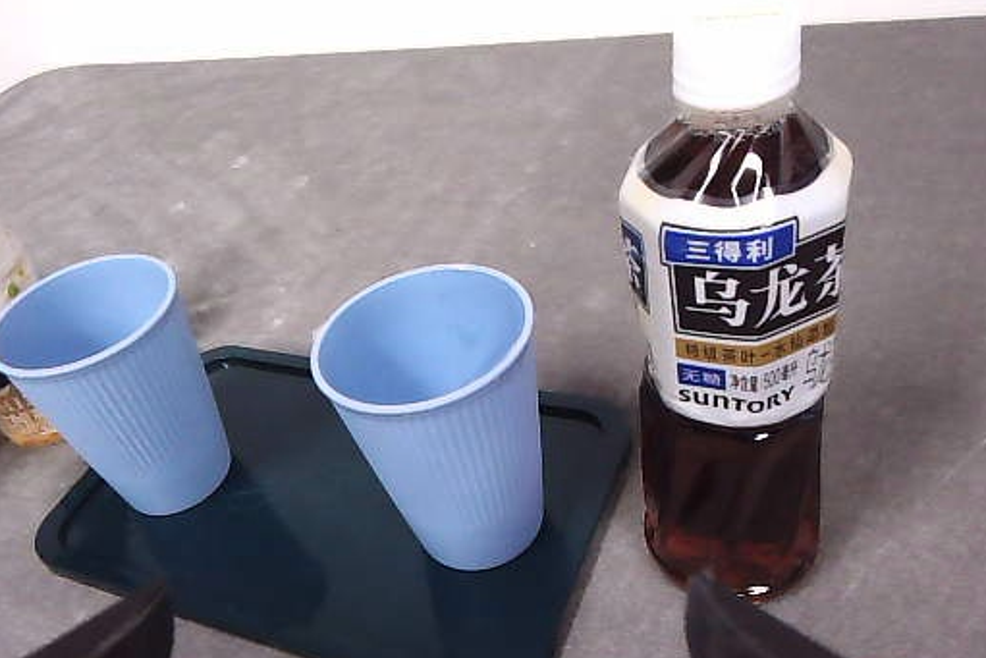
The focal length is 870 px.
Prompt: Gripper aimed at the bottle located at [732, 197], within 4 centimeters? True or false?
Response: false

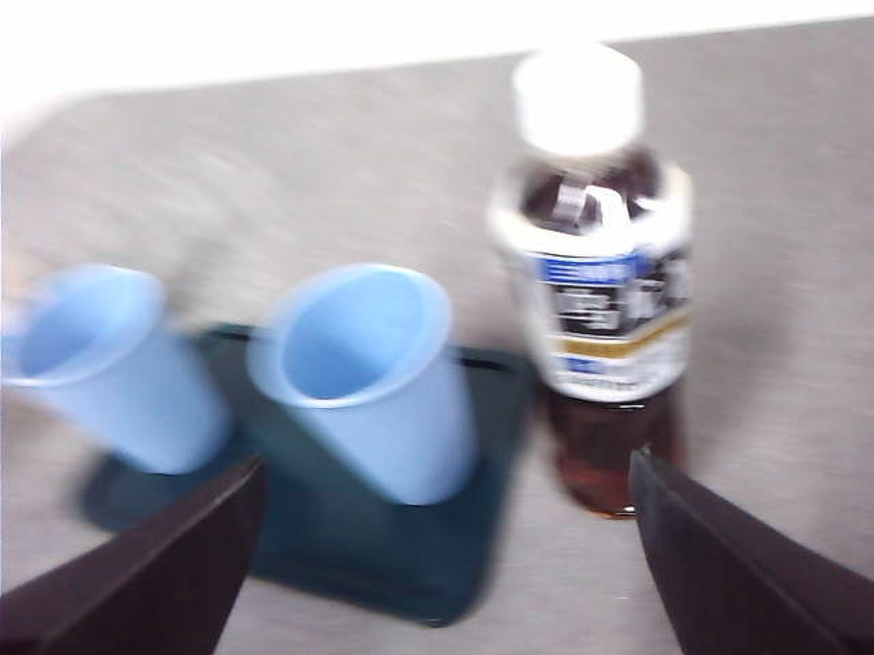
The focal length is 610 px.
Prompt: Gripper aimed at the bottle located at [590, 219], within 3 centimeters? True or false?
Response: false

